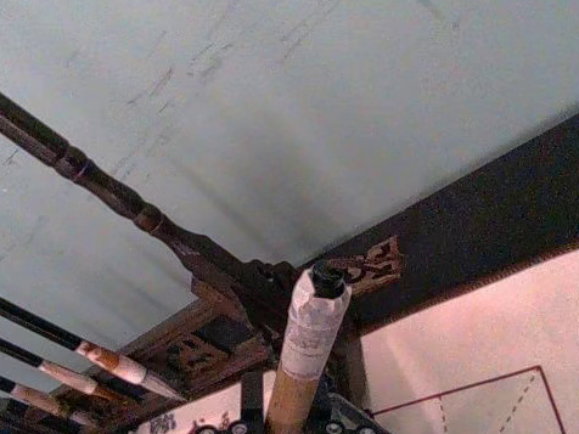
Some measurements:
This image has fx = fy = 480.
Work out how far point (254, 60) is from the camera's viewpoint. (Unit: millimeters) 283 mm
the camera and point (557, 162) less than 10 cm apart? No
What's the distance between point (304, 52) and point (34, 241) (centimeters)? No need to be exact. 28 cm
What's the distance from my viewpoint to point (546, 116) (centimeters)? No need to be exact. 30 cm
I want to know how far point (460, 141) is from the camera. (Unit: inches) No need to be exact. 13 in
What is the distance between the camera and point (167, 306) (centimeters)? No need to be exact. 46 cm
